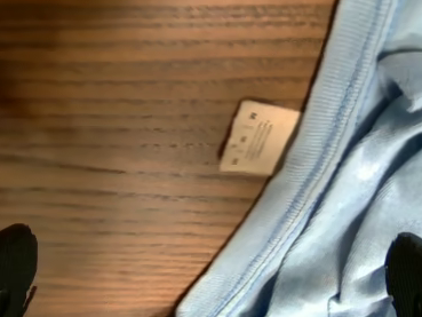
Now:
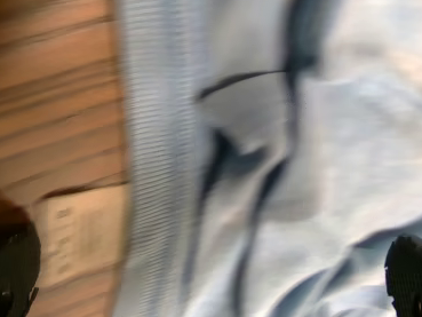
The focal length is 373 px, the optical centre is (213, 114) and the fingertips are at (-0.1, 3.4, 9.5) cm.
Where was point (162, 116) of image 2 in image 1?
[348, 63]
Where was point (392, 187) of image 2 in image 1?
out of view
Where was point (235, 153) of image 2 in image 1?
[396, 110]
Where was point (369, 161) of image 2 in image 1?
out of view
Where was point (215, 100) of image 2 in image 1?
[391, 61]
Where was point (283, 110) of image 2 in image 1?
out of view
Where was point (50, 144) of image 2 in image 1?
[264, 59]
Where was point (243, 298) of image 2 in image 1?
[352, 249]
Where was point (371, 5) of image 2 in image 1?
out of view
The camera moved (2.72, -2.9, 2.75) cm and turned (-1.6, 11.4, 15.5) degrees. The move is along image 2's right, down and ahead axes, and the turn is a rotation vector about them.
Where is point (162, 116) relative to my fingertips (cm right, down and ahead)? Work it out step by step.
Same point in image 1: (348, 63)
Lens distortion: small
Without the rotation = (348, 63) rotated by (1.6, -11.4, -15.5) degrees = (251, 32)
Shift in x = 251 - 162 = 89 px
Pixels from centre = 251 - 213 = 38 px
Depth = (focal length * move right - pixels from centre * move ahead) / shift = (373 * 2.72 - 38 * 2.75) / 89 = (1014.56 - 104.5) / 89 = 910.06 / 89 = 10.2 cm
Right of the camera = (x - centre x) * depth / focal length = (162 - 213) * 10.2 / 373 = -1.4 cm
Down from the camera = (y - centre y) * depth / focal length = (116 - 114) * 10.2 / 373 = 0.1 cm
From the fingertips = (right, down, depth) - fingertips = (-1.4, 0.1, 10.2) - (-0.1, 3.4, 9.5) = (-1.3, -3.3, 0.7) cm
Between the fingers? no
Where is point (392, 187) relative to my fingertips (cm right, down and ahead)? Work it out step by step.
Same point in image 1: out of view, so can't triangulate
Estimated depth ≈ 13.3 cm
Right of the camera = (x - centre x) * depth / focal length = (392 - 213) * 13.3 / 373 = 6.4 cm
Down from the camera = (y - centre y) * depth / focal length = (187 - 114) * 13.3 / 373 = 2.6 cm
From the fingertips = (right, down, depth) - fingertips = (6.4, 2.6, 13.3) - (-0.1, 3.4, 9.5) = (6.5, -0.8, 3.8) cm
Between the fingers? no
